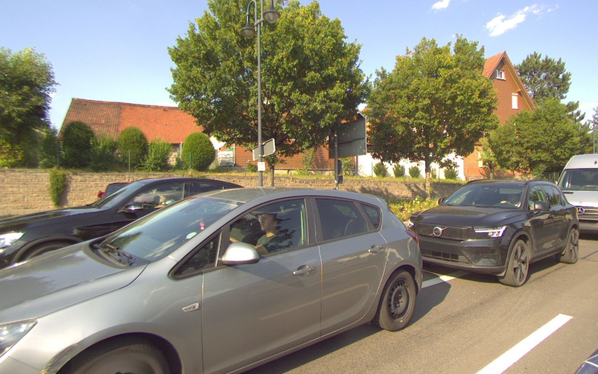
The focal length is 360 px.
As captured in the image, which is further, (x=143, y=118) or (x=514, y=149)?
(x=143, y=118)

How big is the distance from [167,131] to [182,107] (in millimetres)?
26694

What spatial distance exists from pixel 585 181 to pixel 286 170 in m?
19.0

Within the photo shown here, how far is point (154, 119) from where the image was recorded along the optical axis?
40.4 metres

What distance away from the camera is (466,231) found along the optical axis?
209 inches

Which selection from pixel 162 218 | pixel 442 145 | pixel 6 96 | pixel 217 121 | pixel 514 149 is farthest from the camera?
pixel 514 149

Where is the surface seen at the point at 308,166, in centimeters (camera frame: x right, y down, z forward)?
(71, -150, 2713)

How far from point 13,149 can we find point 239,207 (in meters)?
22.3

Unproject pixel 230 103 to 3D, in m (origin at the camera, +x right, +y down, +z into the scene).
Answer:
(-2.43, -2.84, 12.78)

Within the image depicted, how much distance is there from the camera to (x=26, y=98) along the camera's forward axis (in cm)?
1882

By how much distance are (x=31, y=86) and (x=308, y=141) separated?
17.0m

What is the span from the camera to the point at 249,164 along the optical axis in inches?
1022

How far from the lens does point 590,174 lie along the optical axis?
13.2 m

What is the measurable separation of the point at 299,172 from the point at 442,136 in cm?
1148

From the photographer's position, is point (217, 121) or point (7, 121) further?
point (7, 121)

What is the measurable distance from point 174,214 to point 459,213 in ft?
14.0

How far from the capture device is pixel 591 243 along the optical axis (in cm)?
932

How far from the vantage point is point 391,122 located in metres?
17.7

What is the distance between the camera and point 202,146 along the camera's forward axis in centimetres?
2260

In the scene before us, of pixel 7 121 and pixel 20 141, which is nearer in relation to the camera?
pixel 7 121

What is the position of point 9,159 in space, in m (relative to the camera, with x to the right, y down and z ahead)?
(-15.20, -1.40, 19.24)

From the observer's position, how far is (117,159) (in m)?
21.2

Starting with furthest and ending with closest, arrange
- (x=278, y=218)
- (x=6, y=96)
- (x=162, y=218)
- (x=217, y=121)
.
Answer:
(x=6, y=96), (x=217, y=121), (x=162, y=218), (x=278, y=218)
